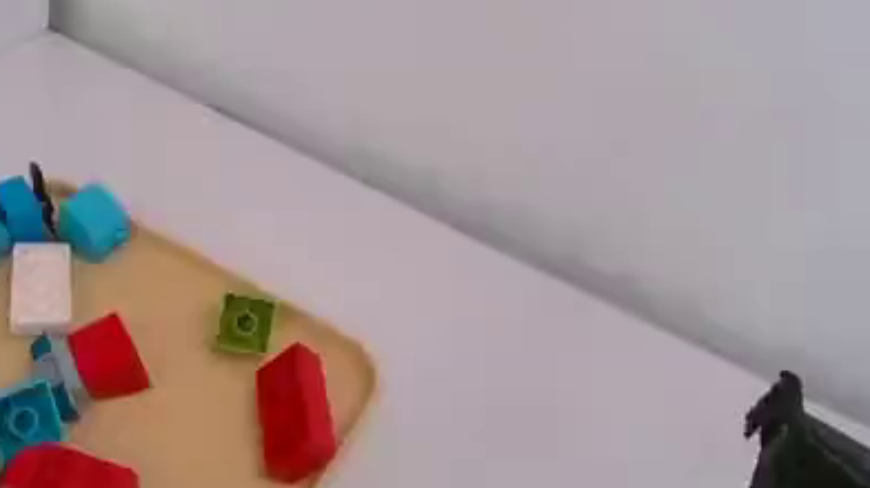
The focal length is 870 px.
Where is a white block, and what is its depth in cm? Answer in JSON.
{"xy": [43, 289], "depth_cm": 48.7}
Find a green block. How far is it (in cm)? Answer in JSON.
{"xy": [243, 320], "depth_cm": 49.8}
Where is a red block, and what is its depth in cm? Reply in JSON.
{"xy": [296, 415], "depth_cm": 43.6}
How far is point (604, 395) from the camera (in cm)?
53.9
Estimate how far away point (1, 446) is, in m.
0.400
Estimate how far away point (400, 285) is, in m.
0.584
